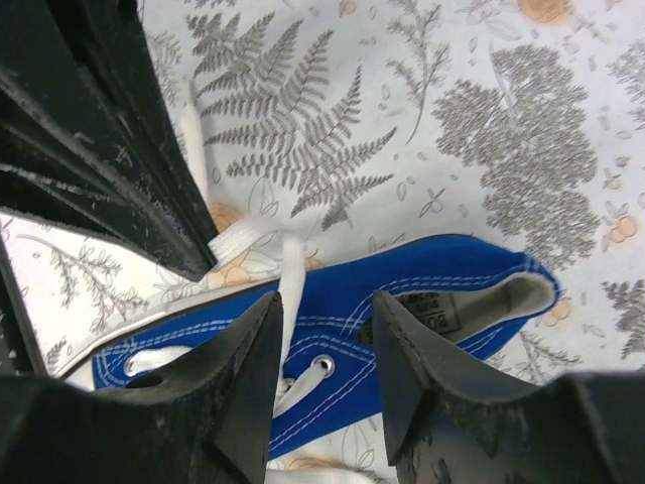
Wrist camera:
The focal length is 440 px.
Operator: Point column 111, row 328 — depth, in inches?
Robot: 9.5 in
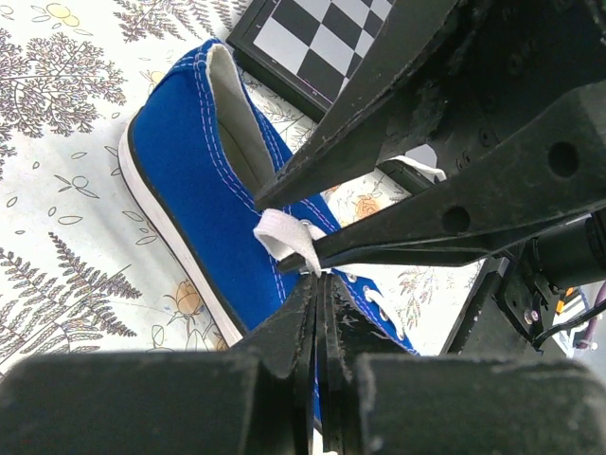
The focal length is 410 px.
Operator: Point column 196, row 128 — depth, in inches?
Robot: 7.5 in
